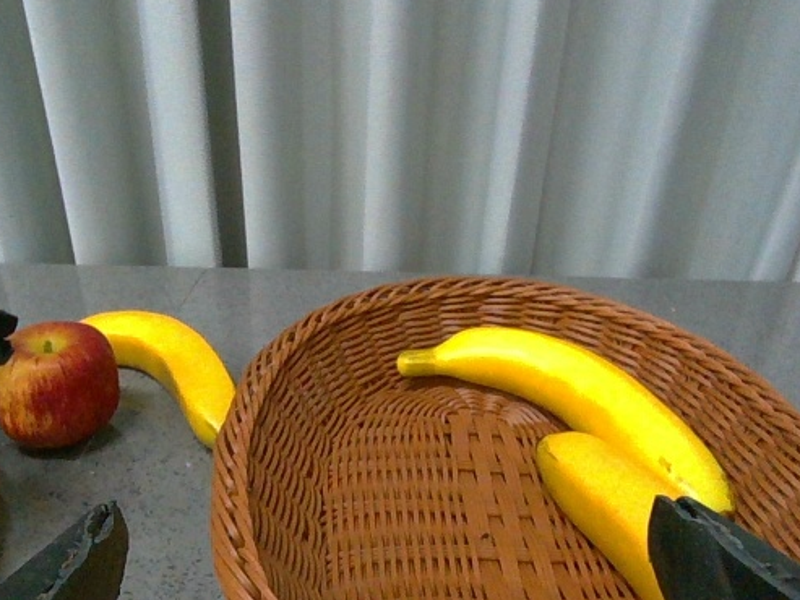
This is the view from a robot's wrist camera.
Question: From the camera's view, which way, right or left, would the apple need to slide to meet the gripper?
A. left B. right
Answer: B. right

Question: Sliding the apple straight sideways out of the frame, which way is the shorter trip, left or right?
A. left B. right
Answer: A. left

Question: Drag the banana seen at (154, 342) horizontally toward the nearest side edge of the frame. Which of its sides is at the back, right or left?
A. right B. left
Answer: A. right

